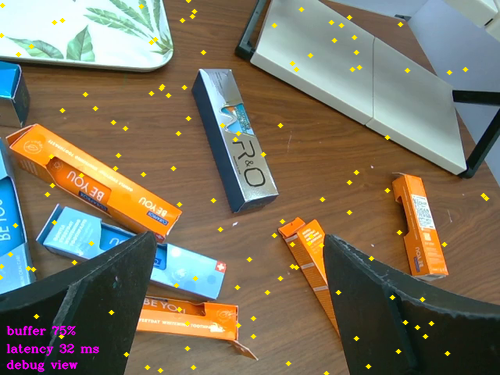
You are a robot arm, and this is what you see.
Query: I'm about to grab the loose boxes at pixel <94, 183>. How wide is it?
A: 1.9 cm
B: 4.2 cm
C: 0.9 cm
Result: B
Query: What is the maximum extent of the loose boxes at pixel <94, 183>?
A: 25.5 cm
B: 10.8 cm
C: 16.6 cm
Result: C
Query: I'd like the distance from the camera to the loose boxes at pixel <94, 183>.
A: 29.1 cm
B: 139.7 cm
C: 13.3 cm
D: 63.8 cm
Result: A
